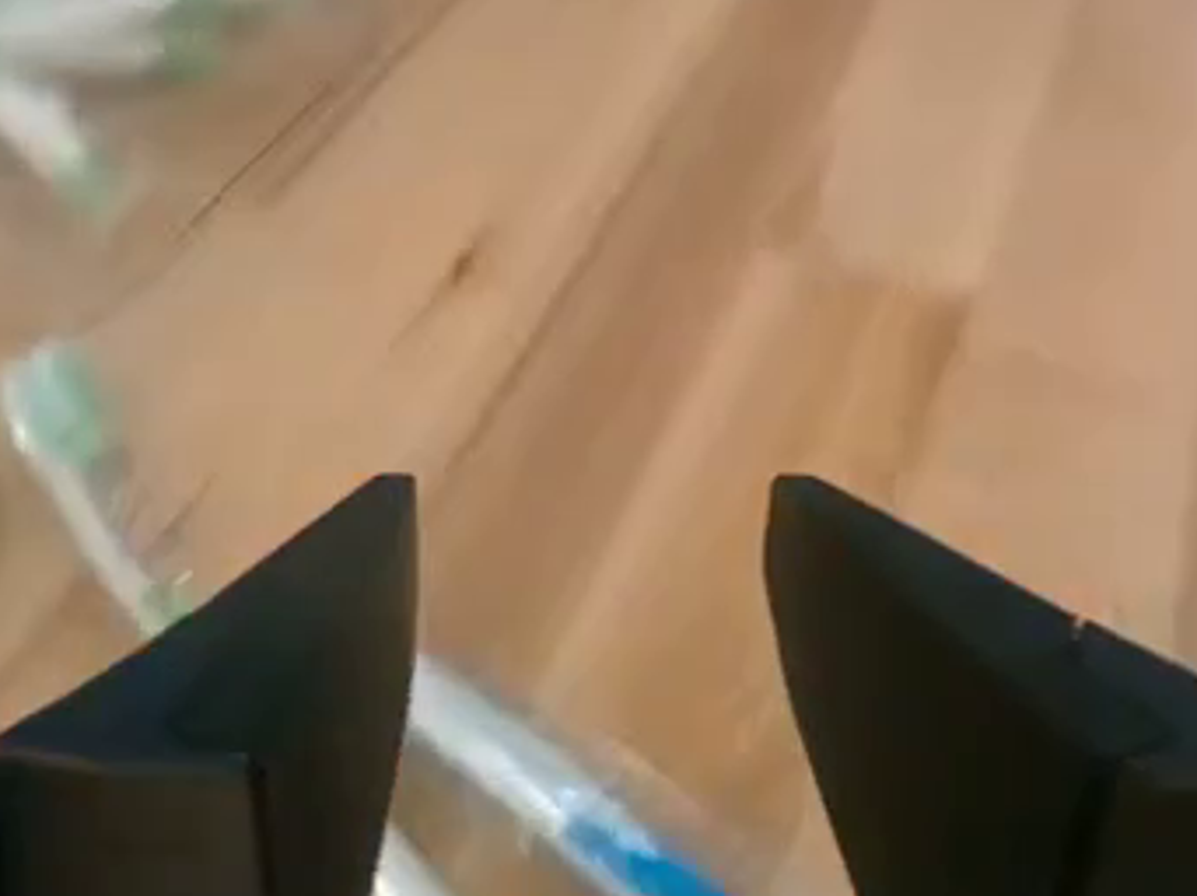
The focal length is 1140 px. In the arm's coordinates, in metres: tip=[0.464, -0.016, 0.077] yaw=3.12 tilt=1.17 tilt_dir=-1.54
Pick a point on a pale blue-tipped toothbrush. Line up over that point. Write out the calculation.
Pale blue-tipped toothbrush: at (572, 806)
Going straight down, the gripper lands at: (639, 864)
Gap right in the picture ≈ -0.010 m
Gap up in the picture ≈ 0.009 m
Picture right, in the arm's axes = (cos(yaw), sin(yaw)) = (cos(3.12), sin(3.12)) = (-1.000, 0.022)
Picture up, in the arm's axes = (-sin(yaw), cos(yaw)) = (-0.022, -1.000)
Move = gap right × picture right + gap up × picture up = -0.010 × (-1.000, 0.022) + 0.009 × (-0.022, -1.000) = (0.010, -0.009) m
New position = tip + move = (0.464, -0.016) + (0.010, -0.009) = (0.474, -0.025) m
Distance to move = √(0.010² + (-0.009)²) = 0.013 m
Already lined up (within 0.02 m)? 0.013 < 0.02, so yes
